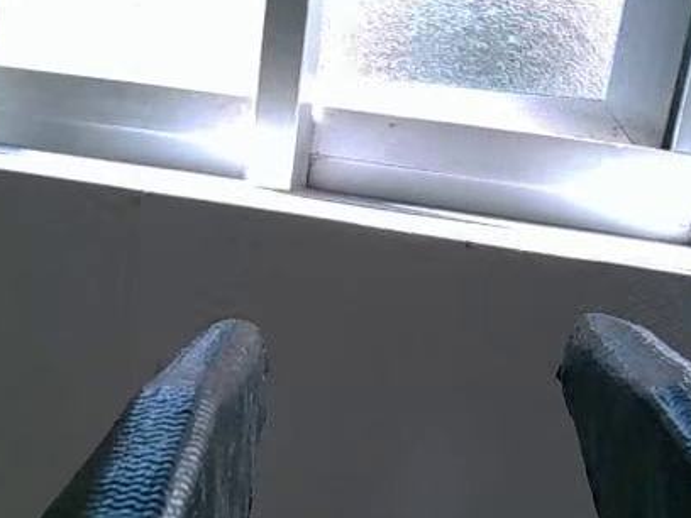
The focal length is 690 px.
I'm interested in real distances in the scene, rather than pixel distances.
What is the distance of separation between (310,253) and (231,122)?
111 millimetres

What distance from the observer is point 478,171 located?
30.8cm

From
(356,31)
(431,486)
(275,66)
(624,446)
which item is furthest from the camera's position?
(356,31)

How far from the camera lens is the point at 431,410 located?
0.785 ft

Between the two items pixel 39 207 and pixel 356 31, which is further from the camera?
pixel 356 31

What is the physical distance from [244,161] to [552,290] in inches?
6.29

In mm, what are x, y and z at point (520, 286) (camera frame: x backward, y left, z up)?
(-231, -59, -10)

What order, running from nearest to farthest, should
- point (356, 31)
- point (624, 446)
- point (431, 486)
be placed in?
point (624, 446)
point (431, 486)
point (356, 31)

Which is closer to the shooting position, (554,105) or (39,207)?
(39,207)

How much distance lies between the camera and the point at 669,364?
0.257 feet

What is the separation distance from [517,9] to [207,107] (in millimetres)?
155

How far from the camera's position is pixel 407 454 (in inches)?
9.52

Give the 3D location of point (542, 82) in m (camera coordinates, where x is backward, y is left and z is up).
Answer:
(-0.333, -0.095, 0.085)

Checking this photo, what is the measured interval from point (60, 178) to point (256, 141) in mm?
82

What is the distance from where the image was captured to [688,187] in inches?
11.58

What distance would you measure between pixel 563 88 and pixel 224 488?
30.3 centimetres

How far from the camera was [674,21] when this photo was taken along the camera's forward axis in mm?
304

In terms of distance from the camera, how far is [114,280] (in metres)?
0.254

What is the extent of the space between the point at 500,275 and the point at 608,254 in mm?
41

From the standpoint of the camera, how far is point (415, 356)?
0.783ft

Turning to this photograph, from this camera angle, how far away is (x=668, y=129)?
308 mm

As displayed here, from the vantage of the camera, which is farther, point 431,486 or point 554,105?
point 554,105

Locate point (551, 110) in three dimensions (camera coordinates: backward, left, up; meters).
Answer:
(-0.331, -0.099, 0.071)
